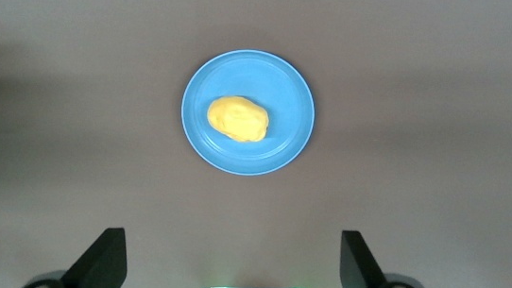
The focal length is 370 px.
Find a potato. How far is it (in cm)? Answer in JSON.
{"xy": [238, 118], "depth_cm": 51.8}
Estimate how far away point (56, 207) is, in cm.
62.3
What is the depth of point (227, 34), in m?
0.531
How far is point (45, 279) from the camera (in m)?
0.110
